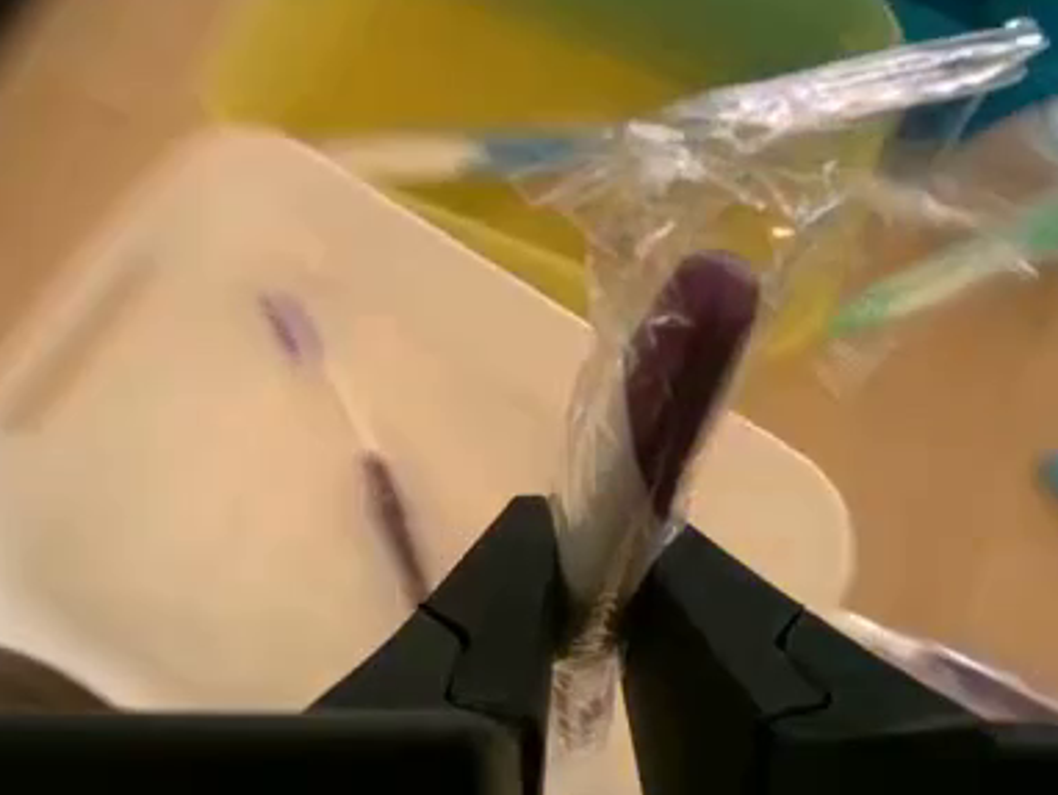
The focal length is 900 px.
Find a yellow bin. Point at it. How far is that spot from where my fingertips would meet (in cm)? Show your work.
Where the fingertips would meet: pixel (576, 537), depth ≈ 11.0 cm
Yellow bin: pixel (474, 1), depth ≈ 32.9 cm
Ahead = object depth − fingertip depth = 32.9 − 11.0 = 21.9 cm
Right of the fingertips ≈ -1.7 cm
Down from the fingertips ≈ -15.8 cm
Straight-line distance = √(ahead² + right² + down²) = √(21.9² + (-1.7)² + (-15.8)²) = 27.1 cm
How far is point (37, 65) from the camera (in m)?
0.303
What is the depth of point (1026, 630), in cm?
30.0
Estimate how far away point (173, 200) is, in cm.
28.2
